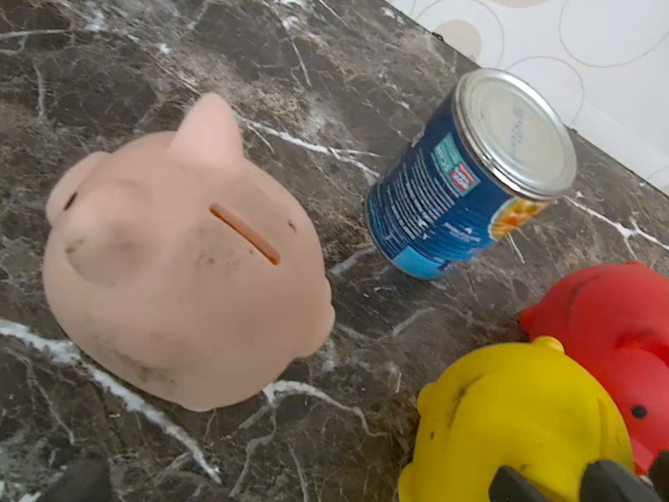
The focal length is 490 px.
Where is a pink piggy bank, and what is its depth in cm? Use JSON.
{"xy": [178, 262], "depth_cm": 17.0}
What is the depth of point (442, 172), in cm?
27.8
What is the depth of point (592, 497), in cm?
9.1
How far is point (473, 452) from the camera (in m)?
0.216
